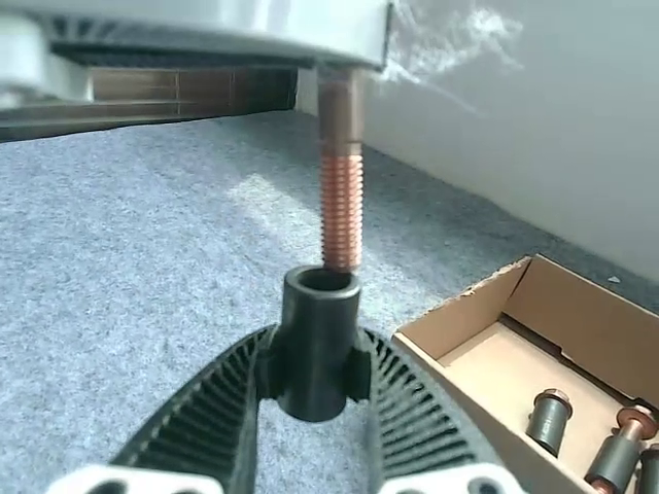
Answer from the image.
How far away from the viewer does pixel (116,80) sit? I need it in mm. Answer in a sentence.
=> The distance from the camera to pixel (116,80) is 632 millimetres.
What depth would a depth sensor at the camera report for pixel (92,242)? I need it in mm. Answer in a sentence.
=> Pixel (92,242) has a depth from the camera of 384 millimetres.
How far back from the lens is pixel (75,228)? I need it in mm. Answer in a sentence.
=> From the look of it, pixel (75,228) is 397 millimetres from the camera.
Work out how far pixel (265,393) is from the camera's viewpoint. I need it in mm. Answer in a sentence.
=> The range from the camera to pixel (265,393) is 108 millimetres.
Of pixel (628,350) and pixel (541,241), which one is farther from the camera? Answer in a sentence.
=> Seen from the camera, of pixel (541,241) and pixel (628,350) the further one is pixel (541,241).
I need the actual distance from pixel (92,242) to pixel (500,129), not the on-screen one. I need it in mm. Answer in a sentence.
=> From pixel (92,242) to pixel (500,129) it is 418 millimetres.
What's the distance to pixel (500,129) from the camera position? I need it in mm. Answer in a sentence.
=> Along the camera's viewing axis, pixel (500,129) is 508 millimetres out.
